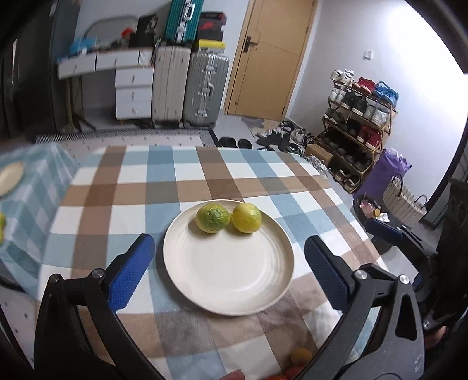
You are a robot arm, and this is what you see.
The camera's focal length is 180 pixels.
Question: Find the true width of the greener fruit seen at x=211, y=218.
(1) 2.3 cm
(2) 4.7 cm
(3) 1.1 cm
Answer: (2)

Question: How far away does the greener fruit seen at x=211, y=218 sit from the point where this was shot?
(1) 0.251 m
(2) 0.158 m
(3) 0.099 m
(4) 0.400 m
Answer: (1)

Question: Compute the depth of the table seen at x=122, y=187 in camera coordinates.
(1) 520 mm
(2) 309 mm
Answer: (2)

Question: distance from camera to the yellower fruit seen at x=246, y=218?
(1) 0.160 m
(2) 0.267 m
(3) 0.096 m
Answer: (2)

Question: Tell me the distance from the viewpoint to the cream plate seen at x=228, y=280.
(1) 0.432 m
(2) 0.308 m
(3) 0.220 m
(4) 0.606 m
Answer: (3)

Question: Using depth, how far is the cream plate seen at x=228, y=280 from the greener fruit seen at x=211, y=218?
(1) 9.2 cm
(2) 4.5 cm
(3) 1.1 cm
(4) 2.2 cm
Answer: (1)

